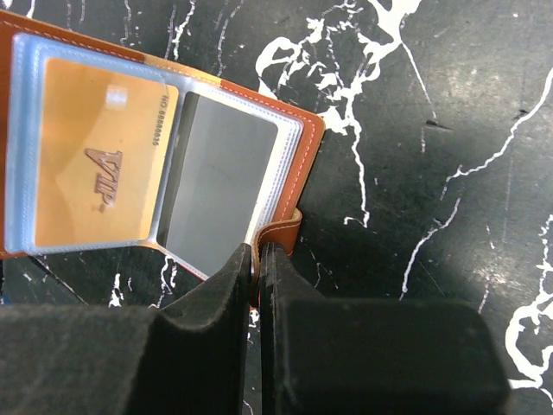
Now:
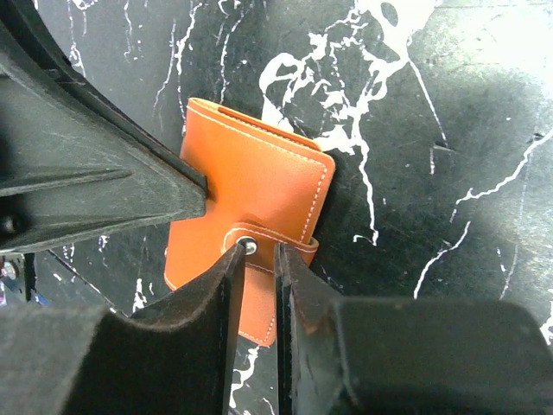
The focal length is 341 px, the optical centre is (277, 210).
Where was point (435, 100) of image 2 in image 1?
[426, 80]
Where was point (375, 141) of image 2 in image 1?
[368, 121]
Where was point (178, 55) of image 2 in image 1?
[176, 41]
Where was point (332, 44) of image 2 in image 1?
[328, 28]
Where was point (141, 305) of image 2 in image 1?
[117, 303]
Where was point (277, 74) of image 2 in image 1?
[274, 58]
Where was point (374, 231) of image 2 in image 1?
[365, 212]
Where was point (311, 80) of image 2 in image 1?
[307, 63]
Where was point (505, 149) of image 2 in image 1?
[492, 125]
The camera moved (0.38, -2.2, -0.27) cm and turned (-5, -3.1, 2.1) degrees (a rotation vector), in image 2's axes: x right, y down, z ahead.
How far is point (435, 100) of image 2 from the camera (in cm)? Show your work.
Same point in image 1: (426, 80)
Lens distortion: small
With the camera's turn undone = (426, 80) rotated by (5, 3.1, -2.1) degrees = (449, 34)
Shift in y = 34 - 100 = -66 px
Pixels from centre = 34 - 210 = -176 px
Depth = (focal length * move down - pixels from centre * move ahead) / shift = (341 * (-2.2) - (-176) * (-0.27)) / (-66) = (-750.2 - 47.52) / (-66) = -797.72 / (-66) = 12.1 cm
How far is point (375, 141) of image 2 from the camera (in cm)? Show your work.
Same point in image 1: (368, 121)
Lens distortion: small
With the camera's turn undone = (368, 121) rotated by (5, 3.1, -2.1) degrees = (387, 83)
Shift in y = 83 - 141 = -58 px
Pixels from centre = 83 - 210 = -127 px
Depth = (focal length * move down - pixels from centre * move ahead) / shift = (341 * (-2.2) - (-127) * (-0.27)) / (-58) = (-750.2 - 34.29) / (-58) = -784.49 / (-58) = 13.5 cm
